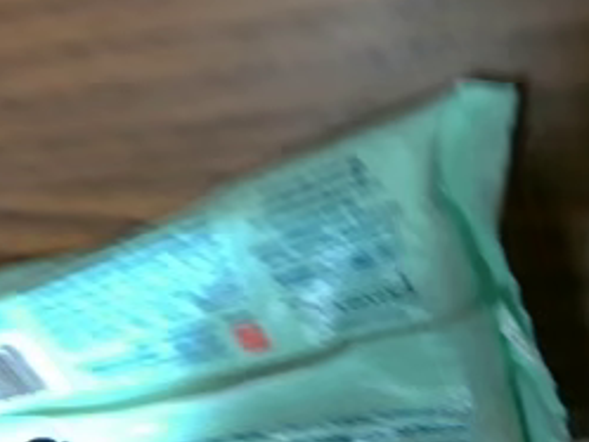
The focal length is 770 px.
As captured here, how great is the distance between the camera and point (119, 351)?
0.451 ft

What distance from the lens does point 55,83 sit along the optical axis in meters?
0.15

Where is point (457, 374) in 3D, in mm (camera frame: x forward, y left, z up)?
(121, -26, -24)

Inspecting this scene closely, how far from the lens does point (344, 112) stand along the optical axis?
0.430 feet

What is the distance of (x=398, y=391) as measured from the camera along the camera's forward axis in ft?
0.41

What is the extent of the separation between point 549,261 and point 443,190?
0.03m

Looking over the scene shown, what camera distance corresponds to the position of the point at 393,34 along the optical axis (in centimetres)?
12.5

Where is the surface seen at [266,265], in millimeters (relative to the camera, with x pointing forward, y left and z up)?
(123, 4, -7)

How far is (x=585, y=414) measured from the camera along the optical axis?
13.4 cm

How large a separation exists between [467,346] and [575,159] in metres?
0.04

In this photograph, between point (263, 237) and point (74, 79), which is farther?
point (74, 79)

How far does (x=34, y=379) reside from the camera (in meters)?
0.14

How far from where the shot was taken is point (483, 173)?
0.12m

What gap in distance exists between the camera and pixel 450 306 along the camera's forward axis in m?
0.12

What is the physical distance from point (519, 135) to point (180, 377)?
0.07m

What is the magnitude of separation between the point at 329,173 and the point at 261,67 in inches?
1.06

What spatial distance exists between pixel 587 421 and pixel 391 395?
38 mm

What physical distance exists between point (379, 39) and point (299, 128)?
0.83 inches

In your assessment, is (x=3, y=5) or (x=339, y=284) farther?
(x=3, y=5)

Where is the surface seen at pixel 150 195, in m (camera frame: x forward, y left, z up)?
(0.147, 0.027, 0.005)

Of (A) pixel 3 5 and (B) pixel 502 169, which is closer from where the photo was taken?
(B) pixel 502 169
